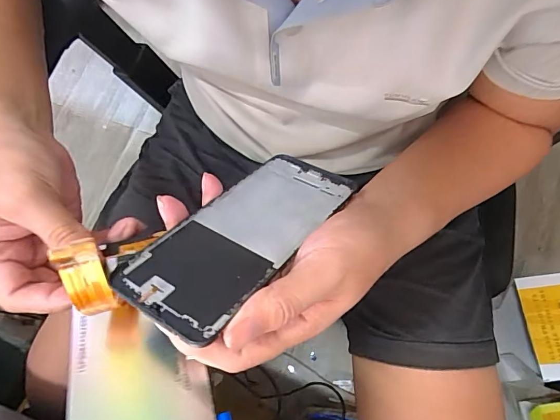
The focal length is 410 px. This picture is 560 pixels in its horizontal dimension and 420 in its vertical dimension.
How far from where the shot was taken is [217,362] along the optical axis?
0.227 meters

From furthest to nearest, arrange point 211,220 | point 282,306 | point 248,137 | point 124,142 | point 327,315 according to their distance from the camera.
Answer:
1. point 124,142
2. point 248,137
3. point 211,220
4. point 327,315
5. point 282,306

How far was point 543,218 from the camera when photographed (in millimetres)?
946

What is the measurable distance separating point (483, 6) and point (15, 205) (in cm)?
30.6

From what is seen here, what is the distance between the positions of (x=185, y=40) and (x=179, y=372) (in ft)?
0.813

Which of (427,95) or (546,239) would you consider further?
(546,239)

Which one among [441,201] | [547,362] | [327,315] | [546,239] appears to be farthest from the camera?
[546,239]

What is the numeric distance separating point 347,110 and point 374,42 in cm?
7.8

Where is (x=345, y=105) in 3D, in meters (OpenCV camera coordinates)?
(0.055, -0.087, 0.339)

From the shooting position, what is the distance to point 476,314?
393mm

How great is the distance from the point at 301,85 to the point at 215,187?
0.410ft

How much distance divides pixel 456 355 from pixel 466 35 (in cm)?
27.4

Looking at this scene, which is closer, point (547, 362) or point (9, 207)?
point (9, 207)

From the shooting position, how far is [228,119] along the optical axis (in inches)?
16.46

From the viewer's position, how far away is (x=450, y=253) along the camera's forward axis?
1.310ft

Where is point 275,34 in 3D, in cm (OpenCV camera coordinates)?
(-0.3, -12.5, 29.3)

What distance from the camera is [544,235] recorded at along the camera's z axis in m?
0.928

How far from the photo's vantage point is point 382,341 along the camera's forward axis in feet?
1.281

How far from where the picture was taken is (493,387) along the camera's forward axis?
0.378 m

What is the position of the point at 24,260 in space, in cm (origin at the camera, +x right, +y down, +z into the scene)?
(-16.9, 3.3, 28.8)

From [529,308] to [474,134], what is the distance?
605 millimetres

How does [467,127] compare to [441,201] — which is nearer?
[441,201]

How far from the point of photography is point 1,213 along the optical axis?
27.4 centimetres
